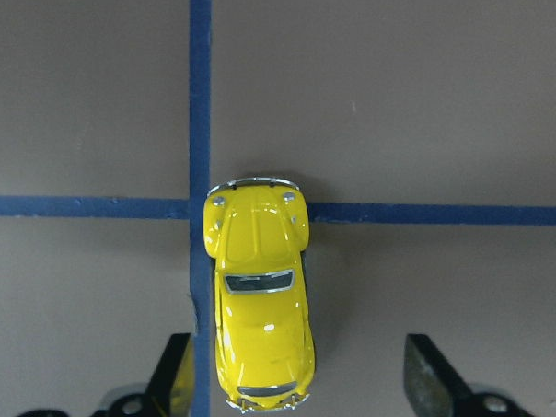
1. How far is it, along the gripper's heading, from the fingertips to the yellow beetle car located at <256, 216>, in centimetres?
Close to 2.4 centimetres.
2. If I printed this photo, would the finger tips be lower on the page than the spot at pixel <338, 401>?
No.
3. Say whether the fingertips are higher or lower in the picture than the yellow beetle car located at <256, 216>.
In the picture, the fingertips appear lower than the yellow beetle car located at <256, 216>.
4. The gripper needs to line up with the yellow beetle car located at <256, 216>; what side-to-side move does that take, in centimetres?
1.6 centimetres to the left to line up with the yellow beetle car located at <256, 216>.
